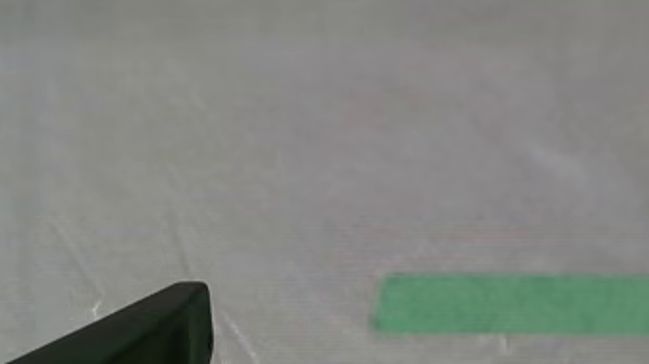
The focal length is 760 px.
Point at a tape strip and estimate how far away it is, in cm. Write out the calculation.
Location: (572, 305)
Endpoints: (643, 276), (643, 334)
Size in pixels = 334 - 276 = 58 px
Physical size: about 1.9 cm
Distance = focal length * physical size / size in pixels = 760 * 1.9 / 58 = 24.9 cm
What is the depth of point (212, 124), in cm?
24.2
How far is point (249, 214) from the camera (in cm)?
24.1
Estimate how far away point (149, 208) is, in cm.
24.1
